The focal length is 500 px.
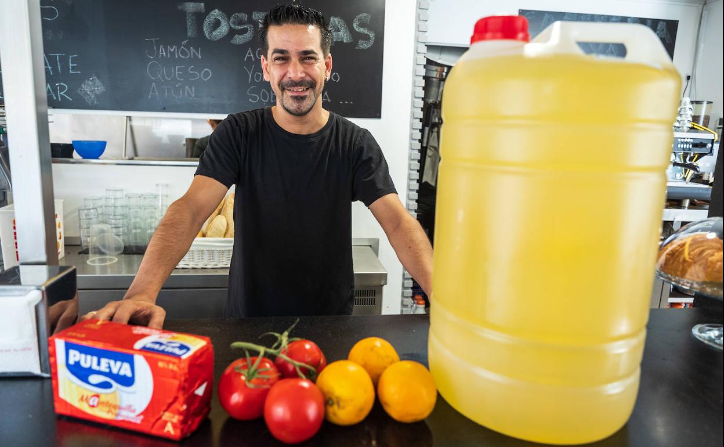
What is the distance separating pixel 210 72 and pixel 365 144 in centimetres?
126

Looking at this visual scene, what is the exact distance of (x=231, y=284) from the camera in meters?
1.89

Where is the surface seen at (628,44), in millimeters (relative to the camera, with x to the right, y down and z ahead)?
(307, -206, 571)

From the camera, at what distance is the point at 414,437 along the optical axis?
2.14ft

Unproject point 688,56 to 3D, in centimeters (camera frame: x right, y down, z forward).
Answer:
(271, -138, 411)

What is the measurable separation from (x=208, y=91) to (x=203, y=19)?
14.4 inches

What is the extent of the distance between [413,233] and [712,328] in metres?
0.76

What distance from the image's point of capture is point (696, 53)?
410cm

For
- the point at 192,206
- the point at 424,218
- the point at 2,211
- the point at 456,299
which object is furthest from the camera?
the point at 424,218

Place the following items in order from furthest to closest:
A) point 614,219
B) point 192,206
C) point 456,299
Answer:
point 192,206 > point 456,299 > point 614,219

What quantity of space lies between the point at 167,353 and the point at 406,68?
2.44m

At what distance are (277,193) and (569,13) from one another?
314 cm

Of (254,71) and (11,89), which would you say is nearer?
(11,89)

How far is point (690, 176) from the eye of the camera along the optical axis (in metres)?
3.61

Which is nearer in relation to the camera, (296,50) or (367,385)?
(367,385)

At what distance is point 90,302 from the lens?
2182mm

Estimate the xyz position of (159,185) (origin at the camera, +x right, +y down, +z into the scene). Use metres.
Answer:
(-1.11, -0.21, 2.72)

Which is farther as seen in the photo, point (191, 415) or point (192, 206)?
point (192, 206)

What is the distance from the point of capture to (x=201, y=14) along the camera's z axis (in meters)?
2.59

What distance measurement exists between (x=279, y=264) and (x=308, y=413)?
1.23m

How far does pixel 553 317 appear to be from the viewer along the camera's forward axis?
23.6 inches

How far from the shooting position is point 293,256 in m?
1.82

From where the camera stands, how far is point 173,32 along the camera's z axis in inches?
102
